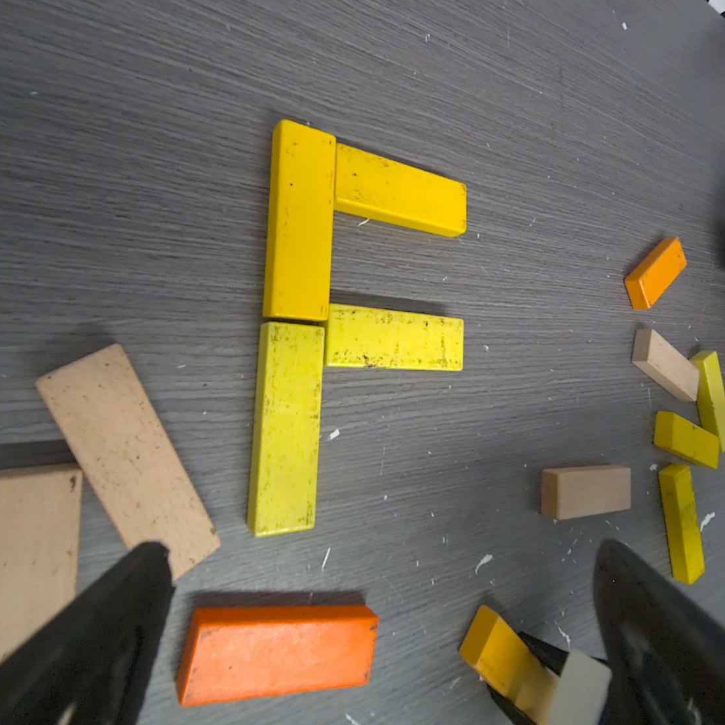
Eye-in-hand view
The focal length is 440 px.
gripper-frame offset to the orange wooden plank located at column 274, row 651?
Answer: 0.041 metres to the left, then 0.117 metres down, then 0.047 metres forward
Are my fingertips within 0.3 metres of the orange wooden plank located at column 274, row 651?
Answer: Yep
